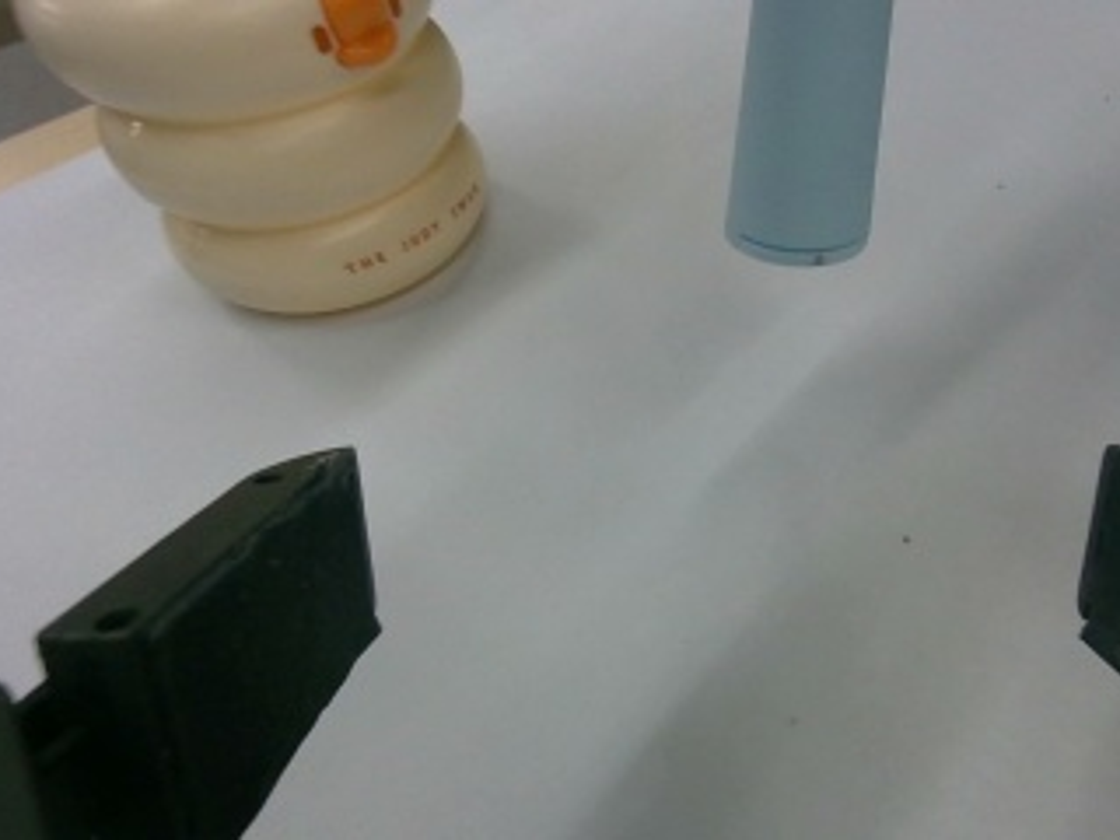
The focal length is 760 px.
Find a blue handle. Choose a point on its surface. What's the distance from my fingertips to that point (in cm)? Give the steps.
Where the fingertips would meet: at (730, 470), depth ~ 11.4 cm
Blue handle: at (817, 40), depth ~ 14.2 cm
Forward = object depth - fingertip depth = 14.2 - 11.4 = 2.8 cm
Right of the fingertips ~ 1.9 cm
Down from the fingertips ~ -7.9 cm
Straight-line distance = sqrt(forward**2 + right**2 + down**2) = sqrt(2.8**2 + 1.9**2 + (-7.9)**2) = 8.6 cm
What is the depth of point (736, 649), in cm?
17.0
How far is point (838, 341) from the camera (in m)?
0.228
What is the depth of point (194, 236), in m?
0.223
